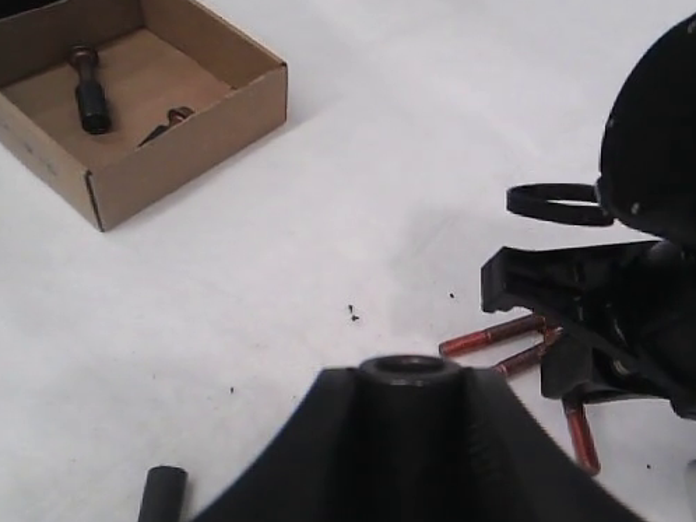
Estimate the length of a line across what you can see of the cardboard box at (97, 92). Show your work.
Actual size ≈ 15.6 cm
Edges: (7, 148), (220, 18)
Size in the image = √((220 − 7)² + (148 − 18)²) = 250 px
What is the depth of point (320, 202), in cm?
44.2
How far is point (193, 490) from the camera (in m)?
0.319
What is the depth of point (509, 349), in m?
0.392
